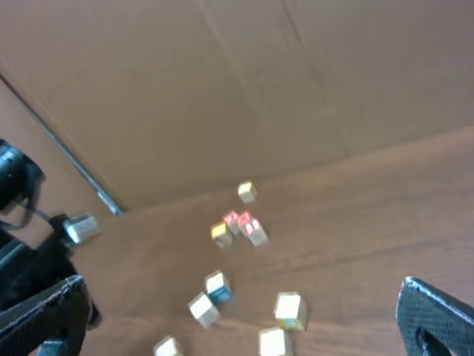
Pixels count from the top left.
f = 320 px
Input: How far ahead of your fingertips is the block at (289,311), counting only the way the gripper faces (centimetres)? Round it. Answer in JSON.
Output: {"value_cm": 22}
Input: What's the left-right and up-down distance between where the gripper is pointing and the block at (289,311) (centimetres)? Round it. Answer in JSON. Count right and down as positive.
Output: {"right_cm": 6, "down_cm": 25}
